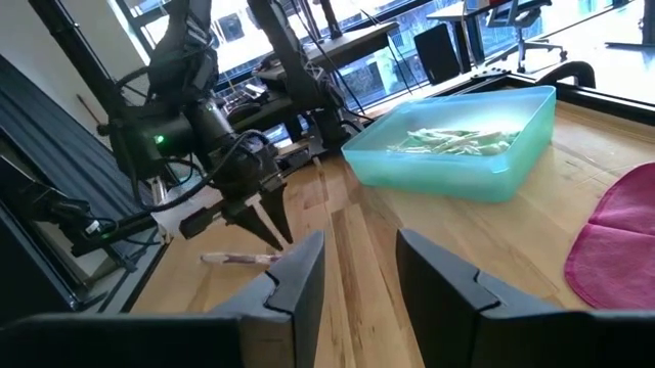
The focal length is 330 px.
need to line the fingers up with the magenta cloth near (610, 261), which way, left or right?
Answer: Right
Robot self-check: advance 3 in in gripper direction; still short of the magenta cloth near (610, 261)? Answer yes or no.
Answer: Yes
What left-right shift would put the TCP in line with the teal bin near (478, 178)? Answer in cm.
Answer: Right 15.1 cm
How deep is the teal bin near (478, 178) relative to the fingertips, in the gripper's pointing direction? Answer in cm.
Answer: 25.6 cm
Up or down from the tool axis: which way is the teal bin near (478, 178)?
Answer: Down
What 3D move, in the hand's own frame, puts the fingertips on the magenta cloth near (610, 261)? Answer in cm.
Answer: Right 21.3 cm, then down 9.7 cm, then forward 13.2 cm
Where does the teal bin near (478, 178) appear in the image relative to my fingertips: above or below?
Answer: Above
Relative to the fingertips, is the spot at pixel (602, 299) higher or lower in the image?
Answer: Lower
